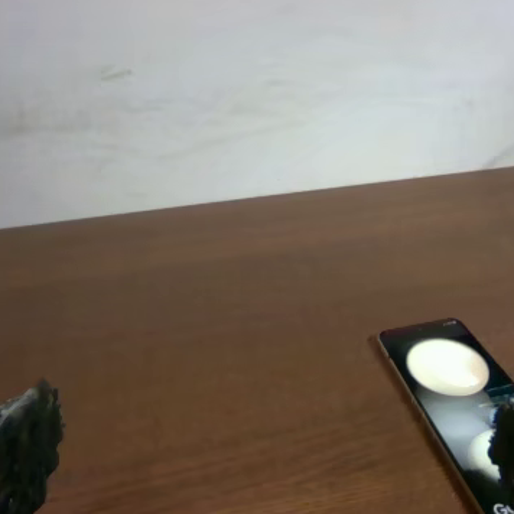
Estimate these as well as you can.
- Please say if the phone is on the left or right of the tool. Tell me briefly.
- From what I can see, right.
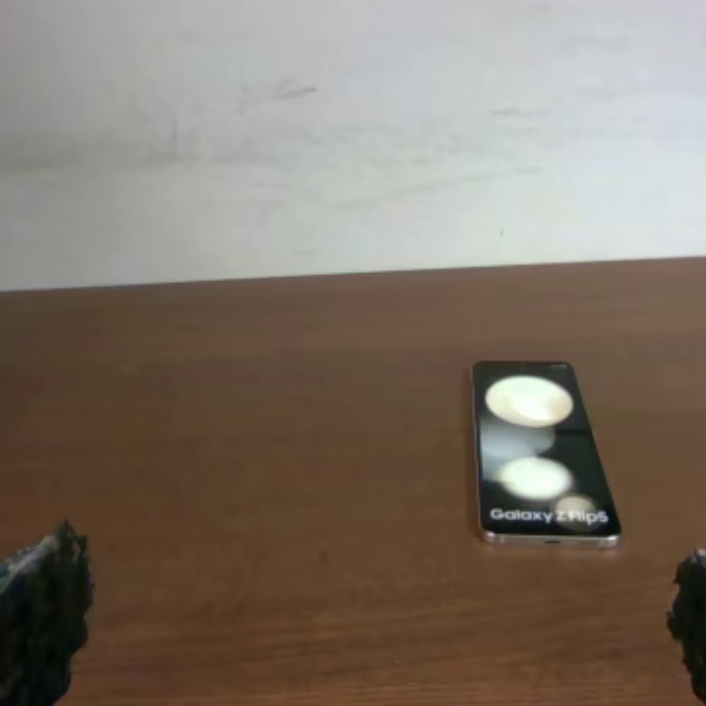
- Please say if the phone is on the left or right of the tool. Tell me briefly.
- From what I can see, right.
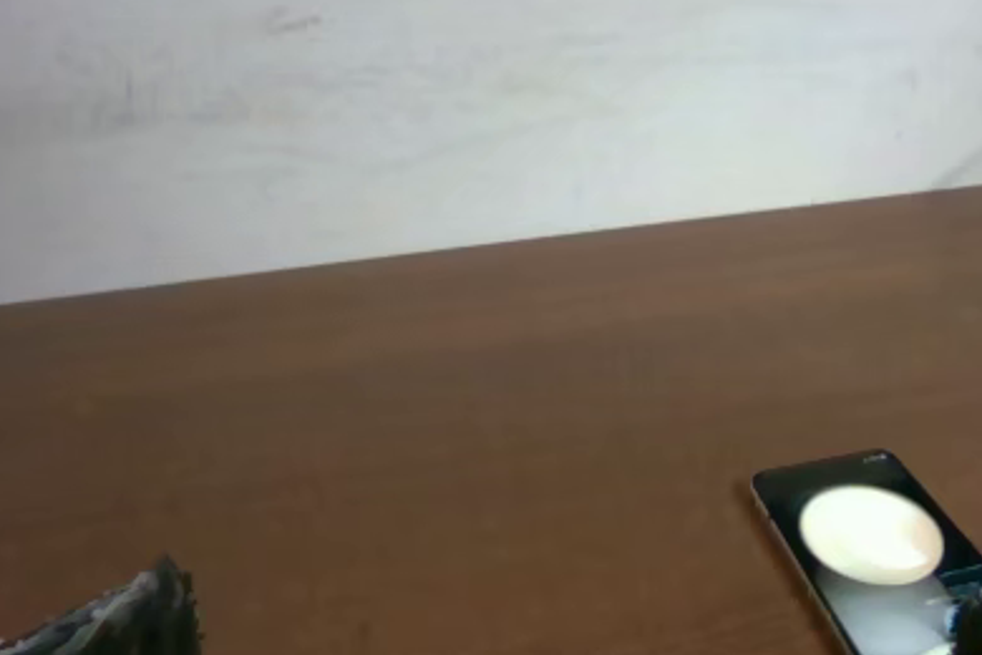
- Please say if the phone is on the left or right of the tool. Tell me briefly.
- From what I can see, right.
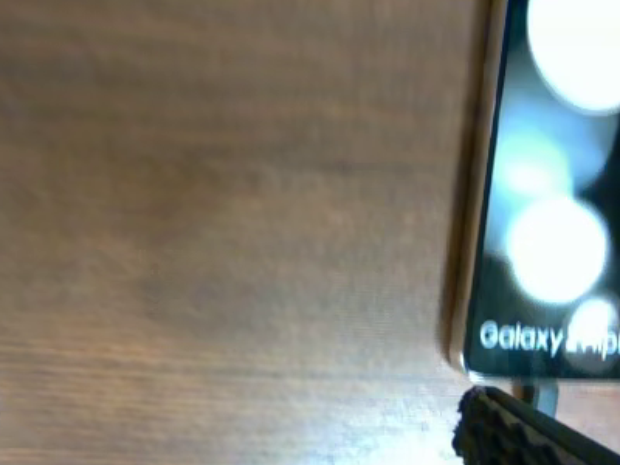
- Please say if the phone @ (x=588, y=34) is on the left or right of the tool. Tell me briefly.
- From what I can see, right.
